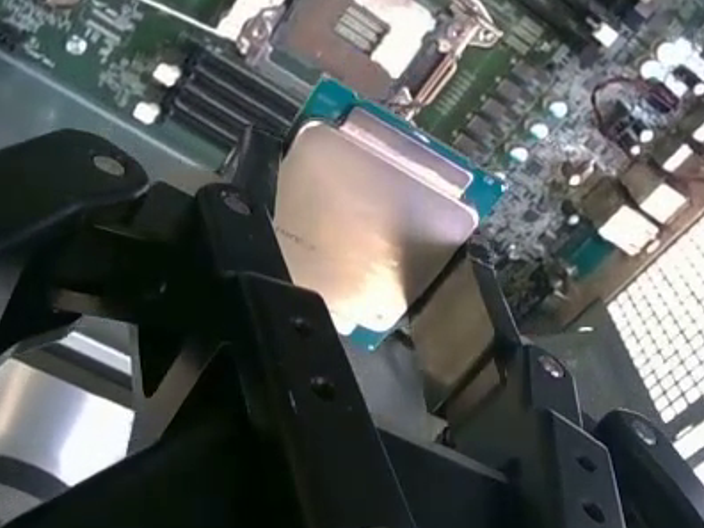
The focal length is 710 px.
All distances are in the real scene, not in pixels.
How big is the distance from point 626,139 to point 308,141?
234mm

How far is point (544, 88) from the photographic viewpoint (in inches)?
12.28

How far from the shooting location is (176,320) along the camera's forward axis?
0.327 feet

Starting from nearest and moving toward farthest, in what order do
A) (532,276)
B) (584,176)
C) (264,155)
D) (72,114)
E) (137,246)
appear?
1. (137,246)
2. (264,155)
3. (72,114)
4. (584,176)
5. (532,276)

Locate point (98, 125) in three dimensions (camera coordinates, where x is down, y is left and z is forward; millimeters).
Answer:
(-61, 112, 306)

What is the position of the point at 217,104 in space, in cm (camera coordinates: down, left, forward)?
(-7.3, 6.1, 31.5)

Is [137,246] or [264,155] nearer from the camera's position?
[137,246]

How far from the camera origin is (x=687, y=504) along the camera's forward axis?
101 millimetres

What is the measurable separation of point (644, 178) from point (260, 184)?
24.5cm

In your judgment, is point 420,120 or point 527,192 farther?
point 527,192

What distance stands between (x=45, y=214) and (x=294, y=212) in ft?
0.201

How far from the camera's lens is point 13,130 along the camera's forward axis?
30.6 cm

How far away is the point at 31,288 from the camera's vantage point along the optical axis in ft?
0.312

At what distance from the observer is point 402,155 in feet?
0.451

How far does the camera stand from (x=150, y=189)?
0.110 meters

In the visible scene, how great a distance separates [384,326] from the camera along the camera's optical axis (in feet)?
0.525

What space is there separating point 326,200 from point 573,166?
22.2 centimetres

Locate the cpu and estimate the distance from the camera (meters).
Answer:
[365, 230], 0.145 meters
